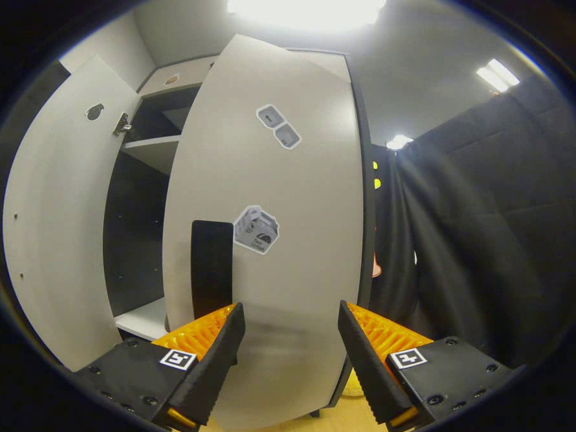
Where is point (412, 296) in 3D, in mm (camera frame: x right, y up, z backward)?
(634, -461, -834)

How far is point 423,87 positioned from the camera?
1030 mm

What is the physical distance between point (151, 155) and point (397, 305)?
3.850ft

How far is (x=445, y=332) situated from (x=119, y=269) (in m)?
1.21

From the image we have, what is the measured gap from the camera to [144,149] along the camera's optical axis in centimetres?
34.4

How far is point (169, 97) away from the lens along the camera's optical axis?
1.156ft

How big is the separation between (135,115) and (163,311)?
555 mm

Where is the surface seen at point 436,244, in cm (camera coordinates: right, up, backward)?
(69.3, -14.8, -76.6)

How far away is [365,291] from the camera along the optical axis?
10.33 inches

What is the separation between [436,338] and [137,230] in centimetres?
125.5

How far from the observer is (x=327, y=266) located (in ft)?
0.83

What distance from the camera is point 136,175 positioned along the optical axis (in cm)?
39.1

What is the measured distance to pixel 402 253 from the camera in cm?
89.9

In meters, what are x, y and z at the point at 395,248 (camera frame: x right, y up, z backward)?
(0.534, -0.178, -0.908)

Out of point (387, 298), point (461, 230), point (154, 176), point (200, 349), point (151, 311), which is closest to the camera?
point (200, 349)

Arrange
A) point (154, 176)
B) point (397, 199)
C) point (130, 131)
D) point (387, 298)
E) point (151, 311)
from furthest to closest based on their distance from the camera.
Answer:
point (397, 199) > point (387, 298) > point (154, 176) > point (151, 311) > point (130, 131)

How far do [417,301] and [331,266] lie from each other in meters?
0.92

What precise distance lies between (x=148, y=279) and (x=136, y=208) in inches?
8.77

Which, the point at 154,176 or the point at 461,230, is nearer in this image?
the point at 154,176

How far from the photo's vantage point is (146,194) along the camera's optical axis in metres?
0.45

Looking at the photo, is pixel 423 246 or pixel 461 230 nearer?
pixel 461 230

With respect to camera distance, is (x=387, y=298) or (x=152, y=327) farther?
(x=387, y=298)

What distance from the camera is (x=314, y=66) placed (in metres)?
0.31
